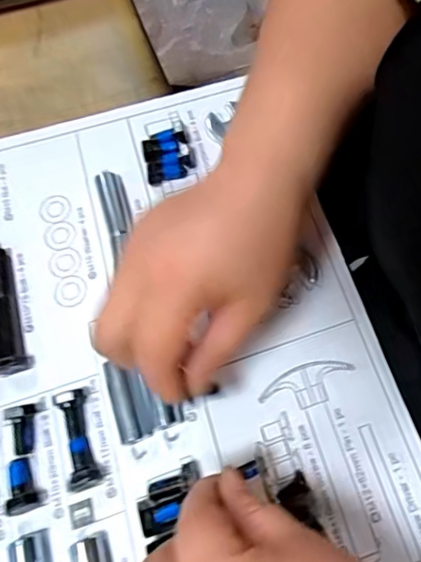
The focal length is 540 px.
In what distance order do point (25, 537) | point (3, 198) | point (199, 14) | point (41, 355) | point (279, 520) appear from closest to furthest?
point (279, 520) → point (25, 537) → point (41, 355) → point (3, 198) → point (199, 14)

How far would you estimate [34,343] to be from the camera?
358mm

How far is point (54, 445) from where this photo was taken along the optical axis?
33.6 cm

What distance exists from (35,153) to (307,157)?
22.3cm

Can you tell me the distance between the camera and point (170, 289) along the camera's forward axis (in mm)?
239

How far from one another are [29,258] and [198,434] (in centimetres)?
16.0

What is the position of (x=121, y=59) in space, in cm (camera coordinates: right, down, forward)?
(-7.1, -18.0, 43.1)

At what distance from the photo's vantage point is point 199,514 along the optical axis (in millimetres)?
241

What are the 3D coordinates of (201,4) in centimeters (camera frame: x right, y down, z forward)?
(-2.0, -64.6, 120.1)

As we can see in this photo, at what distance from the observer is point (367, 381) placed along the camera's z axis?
0.326m

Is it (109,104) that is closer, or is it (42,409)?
(42,409)

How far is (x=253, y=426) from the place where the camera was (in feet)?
1.071

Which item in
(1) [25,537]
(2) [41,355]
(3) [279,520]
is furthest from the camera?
(2) [41,355]

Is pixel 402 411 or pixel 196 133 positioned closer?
pixel 402 411

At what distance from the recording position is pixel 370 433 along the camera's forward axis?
1.042 ft

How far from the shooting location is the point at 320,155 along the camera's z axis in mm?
274

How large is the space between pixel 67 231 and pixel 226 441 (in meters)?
0.173

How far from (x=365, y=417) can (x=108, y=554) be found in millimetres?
156

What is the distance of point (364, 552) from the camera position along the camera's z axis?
299mm

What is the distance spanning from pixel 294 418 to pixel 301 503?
0.043 meters

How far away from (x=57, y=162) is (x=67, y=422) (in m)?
0.181

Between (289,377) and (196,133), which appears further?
(196,133)

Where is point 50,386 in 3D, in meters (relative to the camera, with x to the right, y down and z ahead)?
(-0.092, 0.060, 0.349)
